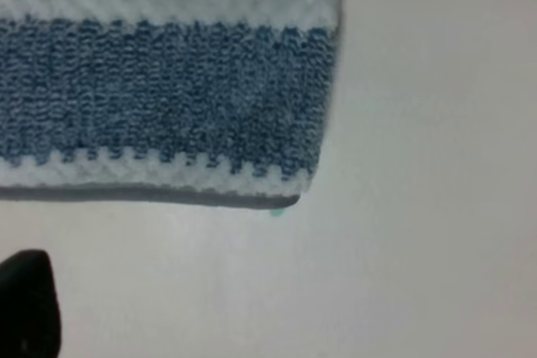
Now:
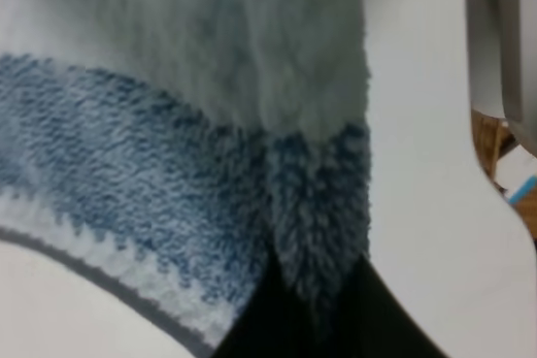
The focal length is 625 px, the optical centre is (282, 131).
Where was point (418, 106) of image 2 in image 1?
out of view
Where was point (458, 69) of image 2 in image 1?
out of view
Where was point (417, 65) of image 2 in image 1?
out of view
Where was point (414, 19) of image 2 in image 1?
out of view
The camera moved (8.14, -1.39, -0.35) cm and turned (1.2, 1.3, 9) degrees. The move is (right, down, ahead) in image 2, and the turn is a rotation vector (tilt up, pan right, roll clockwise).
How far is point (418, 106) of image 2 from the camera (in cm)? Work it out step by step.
In image 1: out of view, so can't triangulate
Depth by eye ~ 23.7 cm
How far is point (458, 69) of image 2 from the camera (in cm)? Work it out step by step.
In image 1: out of view, so can't triangulate
Depth by eye ~ 23.2 cm
